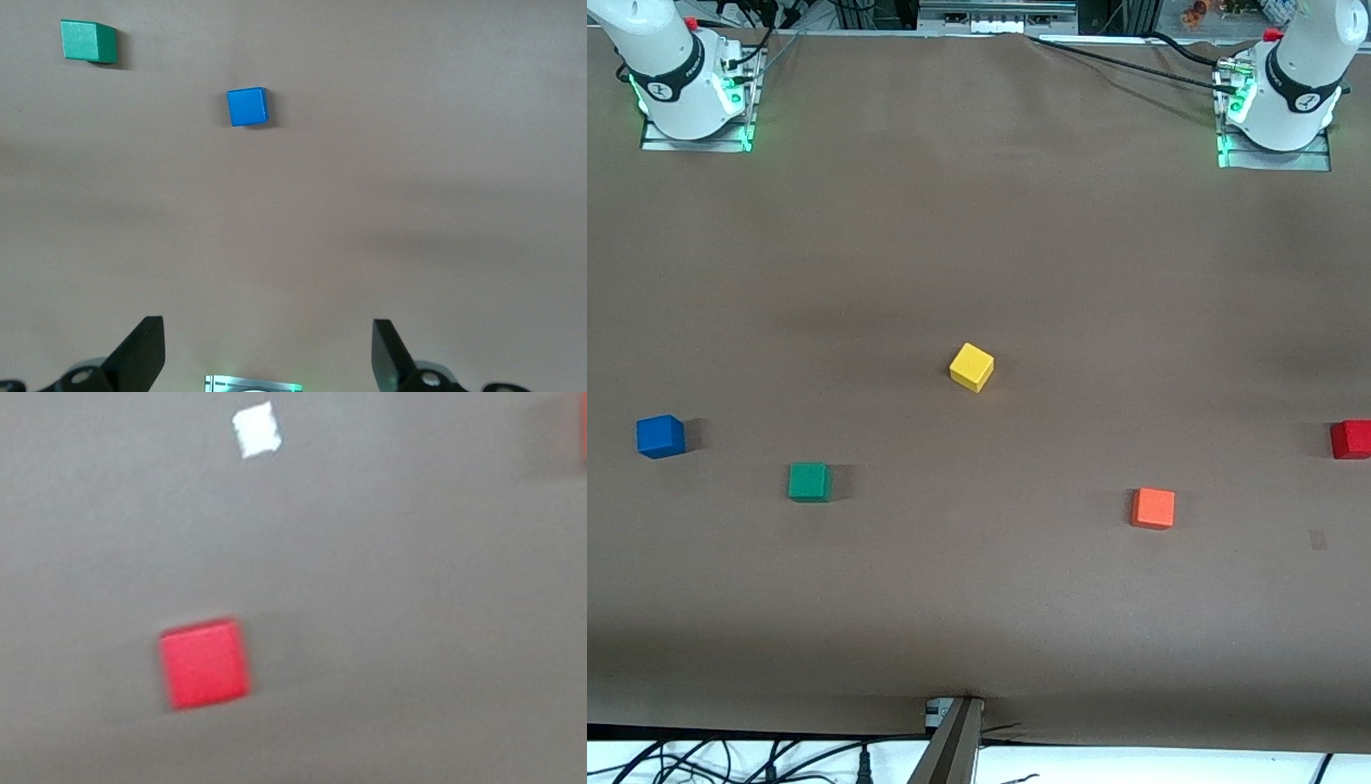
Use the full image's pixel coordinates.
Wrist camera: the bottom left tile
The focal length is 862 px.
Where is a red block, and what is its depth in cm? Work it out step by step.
Location: (202, 661)
Edges: (164, 671), (247, 656)
Size in pixels = √((247 − 164)² + (671 − 656)²) = 84 px
True size ≈ 5.3 cm
Depth = focal length × true size ÷ size in pixels = 862 × 5.3 ÷ 84 = 54.4 cm
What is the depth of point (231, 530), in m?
0.586
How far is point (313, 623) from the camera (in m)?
0.593
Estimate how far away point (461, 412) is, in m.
0.580
